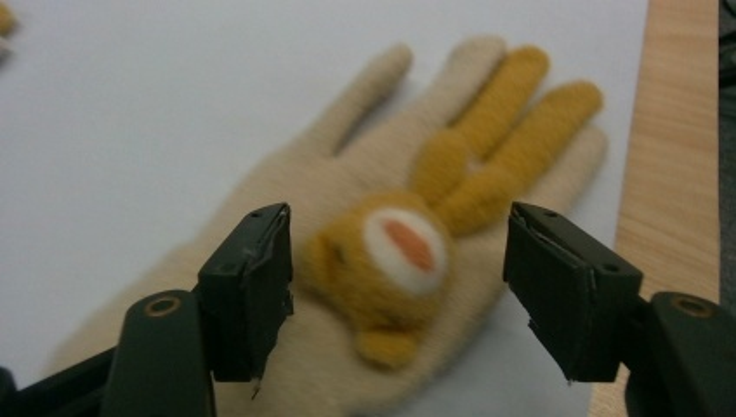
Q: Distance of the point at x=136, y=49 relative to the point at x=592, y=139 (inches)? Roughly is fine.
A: 8
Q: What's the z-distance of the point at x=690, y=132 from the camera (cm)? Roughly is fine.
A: 18
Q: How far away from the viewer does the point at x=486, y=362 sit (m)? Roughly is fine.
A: 0.13
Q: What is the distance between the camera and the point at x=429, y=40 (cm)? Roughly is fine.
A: 19
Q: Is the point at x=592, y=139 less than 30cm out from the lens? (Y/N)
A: Y
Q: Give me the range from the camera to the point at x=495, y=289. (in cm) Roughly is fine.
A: 12
